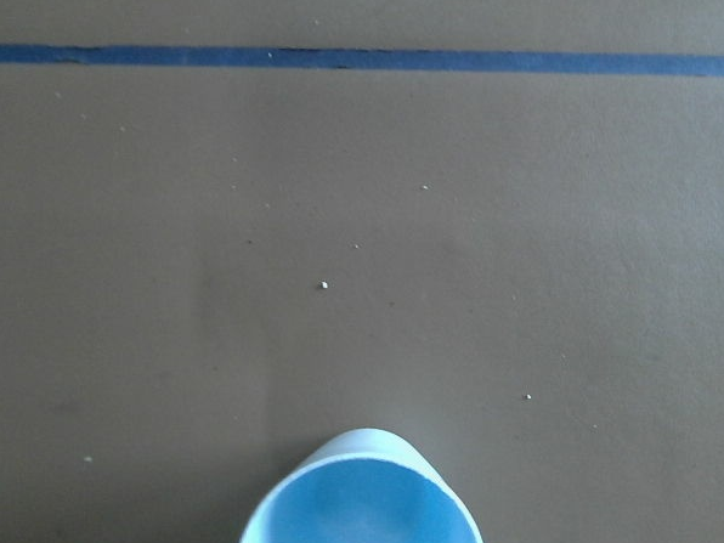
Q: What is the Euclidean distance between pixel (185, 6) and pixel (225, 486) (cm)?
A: 22.9 centimetres or so.
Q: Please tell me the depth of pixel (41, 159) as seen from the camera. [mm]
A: I'd say 270 millimetres.
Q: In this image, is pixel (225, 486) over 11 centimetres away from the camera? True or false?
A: true
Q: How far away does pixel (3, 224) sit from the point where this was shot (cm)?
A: The camera is 26.9 centimetres from pixel (3, 224).
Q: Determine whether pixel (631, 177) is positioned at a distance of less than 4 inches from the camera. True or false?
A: false
